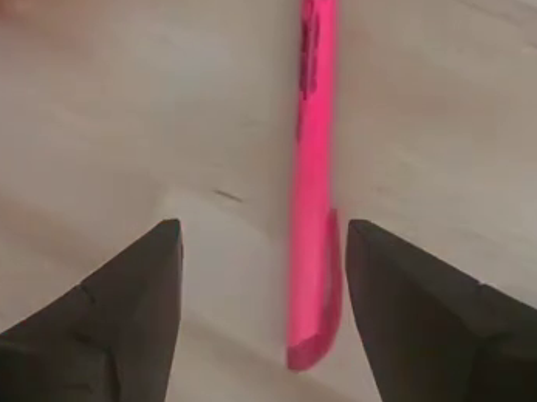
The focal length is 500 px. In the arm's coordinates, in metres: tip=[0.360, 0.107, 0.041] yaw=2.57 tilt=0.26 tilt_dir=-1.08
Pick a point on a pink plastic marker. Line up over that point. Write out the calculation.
Pink plastic marker: at (314, 252)
Where the gripper would land: (288, 182)
Offset right in the image ≈ 0.009 m
Offset up in the image ≈ -0.020 m
Image right, in the arm's axes = (cos(yaw), sin(yaw)) = (cos(2.57), sin(2.57)) = (-0.841, 0.541)
Image up, in the arm's axes = (-sin(yaw), cos(yaw)) = (-0.541, -0.841)
Move = offset right * image right + offset up * image up = 0.009 * (-0.841, 0.541) + (-0.020) * (-0.541, -0.841) = (0.003, 0.022) m
New position = tip + move = (0.360, 0.107) + (0.003, 0.022) = (0.363, 0.129) m
Distance to move = sqrt(0.003^2 + 0.022^2) = 0.022 m
Lined up before the move (within 0.02 m)? 0.022 >= 0.02, so no
